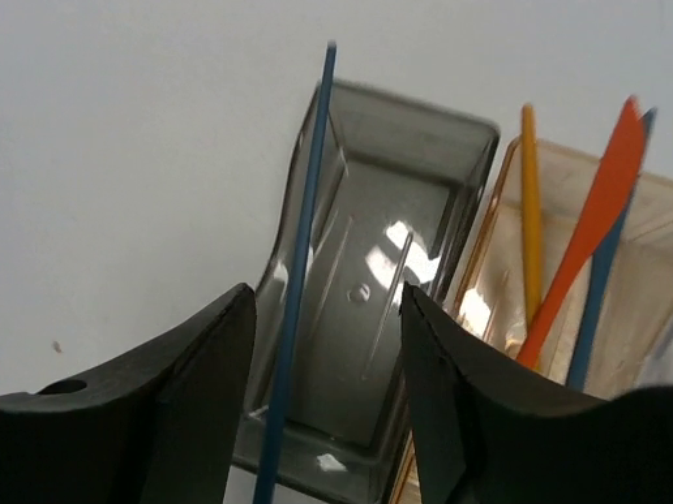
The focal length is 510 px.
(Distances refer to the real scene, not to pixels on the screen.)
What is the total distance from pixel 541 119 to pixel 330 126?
0.391 ft

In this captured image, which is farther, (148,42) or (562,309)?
(148,42)

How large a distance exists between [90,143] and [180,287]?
0.103 m

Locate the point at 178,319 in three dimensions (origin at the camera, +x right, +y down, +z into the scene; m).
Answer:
(-0.083, 0.036, 0.271)

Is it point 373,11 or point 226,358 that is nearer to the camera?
point 226,358

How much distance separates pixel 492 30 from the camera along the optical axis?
284mm

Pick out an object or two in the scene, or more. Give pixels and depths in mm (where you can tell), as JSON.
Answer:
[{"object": "blue utensil", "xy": [298, 272]}, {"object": "smoky grey bin", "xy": [381, 258], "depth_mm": 266}, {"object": "amber bin", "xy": [652, 252], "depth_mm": 217}]

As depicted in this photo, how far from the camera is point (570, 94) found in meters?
0.273

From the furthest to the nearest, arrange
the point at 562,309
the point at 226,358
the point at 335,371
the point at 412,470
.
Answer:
the point at 335,371, the point at 562,309, the point at 412,470, the point at 226,358

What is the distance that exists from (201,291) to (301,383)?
0.236ft

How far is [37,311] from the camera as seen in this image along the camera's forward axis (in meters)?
0.280

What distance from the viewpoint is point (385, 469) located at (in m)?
0.235

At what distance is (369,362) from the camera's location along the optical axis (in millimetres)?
257

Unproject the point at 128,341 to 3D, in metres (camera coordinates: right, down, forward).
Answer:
(-0.109, 0.047, 0.271)

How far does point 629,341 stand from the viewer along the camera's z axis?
0.217 metres

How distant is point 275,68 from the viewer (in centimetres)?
29.2

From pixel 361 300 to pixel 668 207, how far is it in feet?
0.469

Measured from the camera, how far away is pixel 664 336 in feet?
0.657
